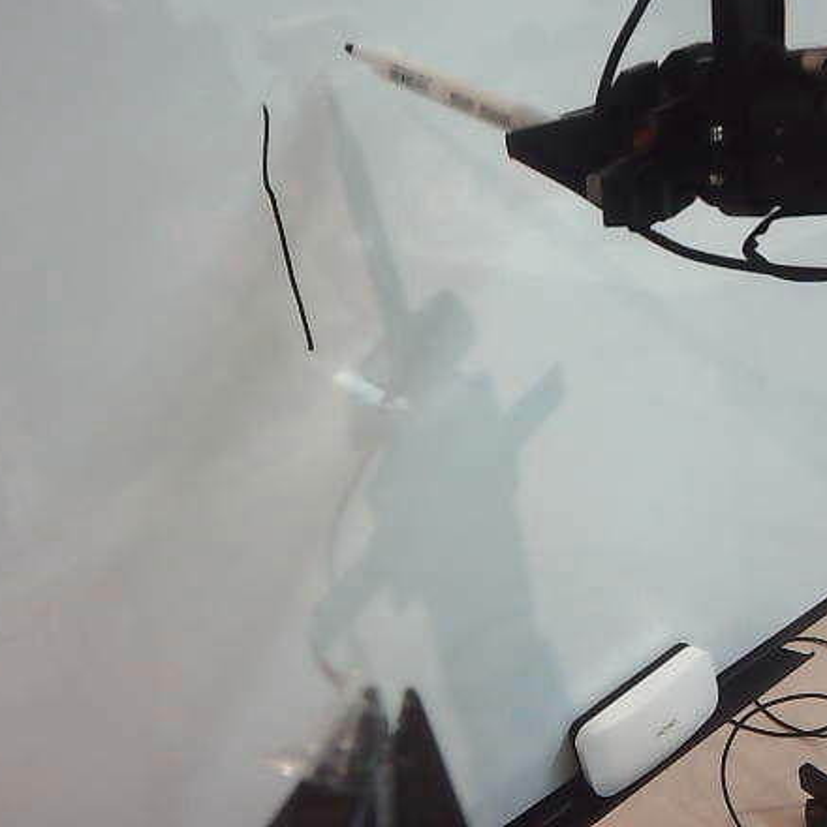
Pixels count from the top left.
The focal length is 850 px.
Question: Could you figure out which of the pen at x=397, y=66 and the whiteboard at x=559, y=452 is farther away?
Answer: It would be the whiteboard.

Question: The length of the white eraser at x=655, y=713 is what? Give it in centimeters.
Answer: I'd put the white eraser at x=655, y=713 at 13.1 centimeters.

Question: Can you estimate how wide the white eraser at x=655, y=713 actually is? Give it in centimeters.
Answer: roughly 6.2 centimeters

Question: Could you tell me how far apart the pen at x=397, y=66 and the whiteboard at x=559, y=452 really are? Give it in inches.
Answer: Around 10.4 inches.

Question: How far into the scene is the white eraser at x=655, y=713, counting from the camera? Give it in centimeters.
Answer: Its depth is about 63.7 centimeters.

